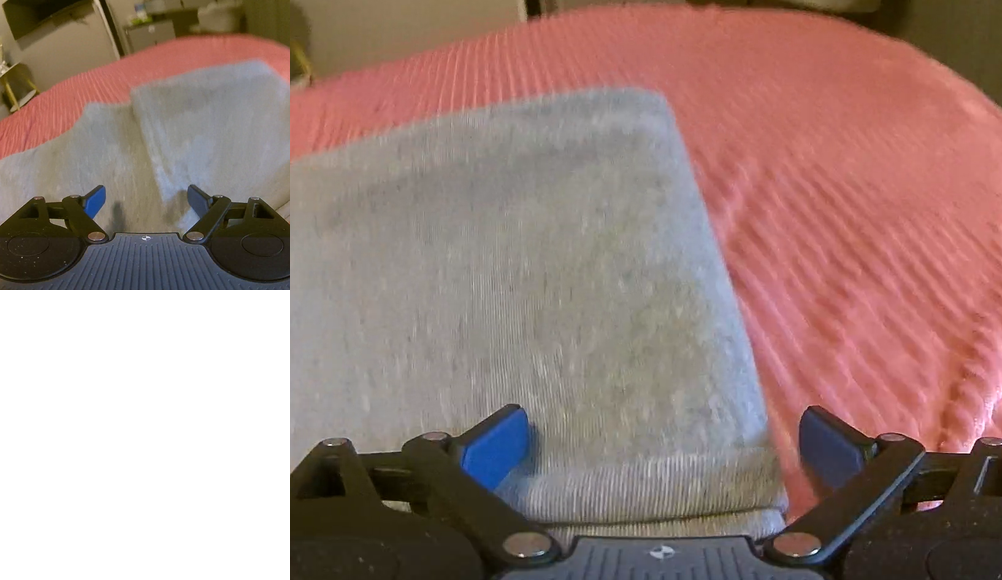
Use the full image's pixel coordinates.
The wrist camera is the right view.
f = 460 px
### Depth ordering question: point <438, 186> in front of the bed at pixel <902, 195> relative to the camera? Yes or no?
yes

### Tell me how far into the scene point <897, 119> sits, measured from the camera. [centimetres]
36.1 cm

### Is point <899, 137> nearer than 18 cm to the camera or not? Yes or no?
no

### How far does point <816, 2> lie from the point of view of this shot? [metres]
1.201 m

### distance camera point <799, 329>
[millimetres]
214 mm

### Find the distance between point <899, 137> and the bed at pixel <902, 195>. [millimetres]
91 mm

